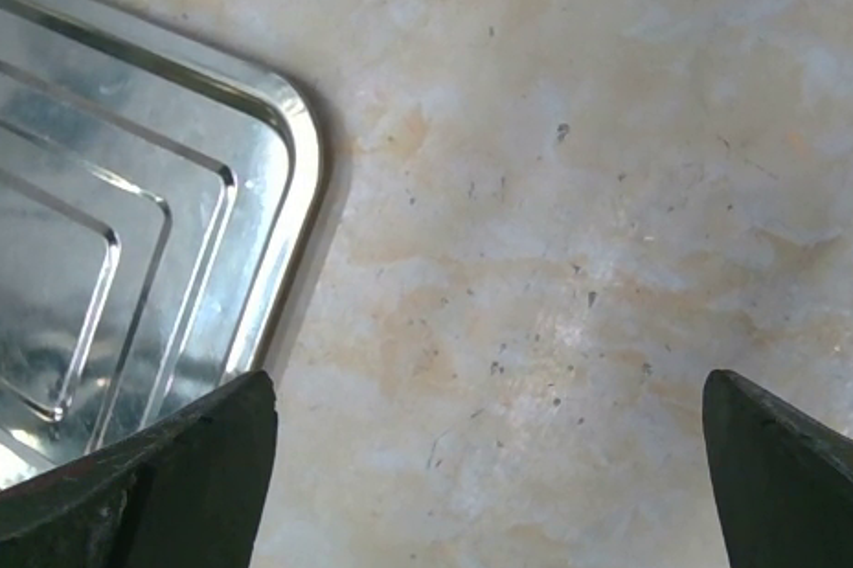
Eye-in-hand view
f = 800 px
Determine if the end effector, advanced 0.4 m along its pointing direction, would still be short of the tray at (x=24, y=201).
no
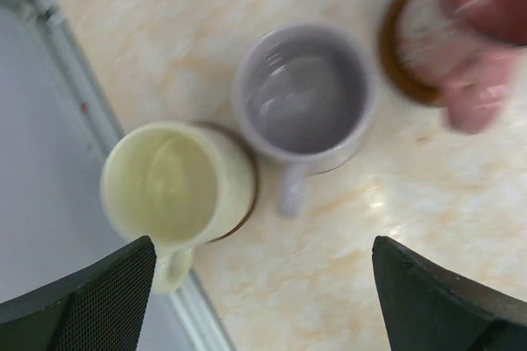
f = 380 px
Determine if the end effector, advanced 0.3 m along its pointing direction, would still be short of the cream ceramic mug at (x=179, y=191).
no
